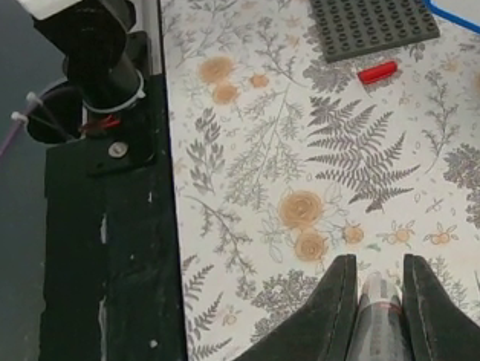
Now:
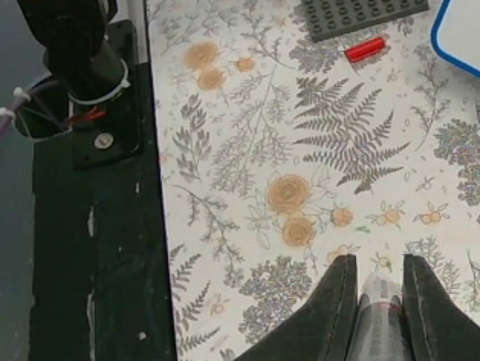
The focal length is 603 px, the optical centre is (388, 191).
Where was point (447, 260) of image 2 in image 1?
[455, 280]
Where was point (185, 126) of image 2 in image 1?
[199, 138]
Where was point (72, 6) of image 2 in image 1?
[94, 19]
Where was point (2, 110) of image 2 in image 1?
[15, 115]
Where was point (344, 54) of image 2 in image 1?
[357, 76]
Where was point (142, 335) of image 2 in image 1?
[154, 343]
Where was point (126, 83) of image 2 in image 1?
[141, 93]
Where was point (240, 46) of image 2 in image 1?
[255, 63]
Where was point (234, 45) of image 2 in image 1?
[249, 61]
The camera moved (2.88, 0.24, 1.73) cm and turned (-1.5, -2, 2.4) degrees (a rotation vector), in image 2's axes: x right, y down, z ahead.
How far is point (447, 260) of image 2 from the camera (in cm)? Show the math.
Same point in image 1: (455, 280)
Lens distortion: small
With the camera's turn undone = (455, 280) rotated by (1.5, 2, -2.4) degrees = (479, 261)
Disparity in x = 479 - 447 = 32 px
Pixels from centre = 479 - 388 = 91 px
Depth = (focal length * move right - pixels from centre * move ahead) / disparity = (603 * 2.88 - 91 * 1.73) / 32 = (1736.64 - 157.43) / 32 = 1579.21 / 32 = 49.4 cm
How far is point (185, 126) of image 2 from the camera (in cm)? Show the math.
Same point in image 1: (199, 138)
Lens distortion: small
With the camera's turn undone = (199, 138) rotated by (1.5, 2, -2.4) degrees = (219, 130)
Disparity in x = 219 - 185 = 34 px
Pixels from centre = 219 - 388 = -169 px
Depth = (focal length * move right - pixels from centre * move ahead) / disparity = (603 * 2.88 - (-169) * 1.73) / 34 = (1736.64 - (-292.37)) / 34 = 2029.01 / 34 = 59.7 cm
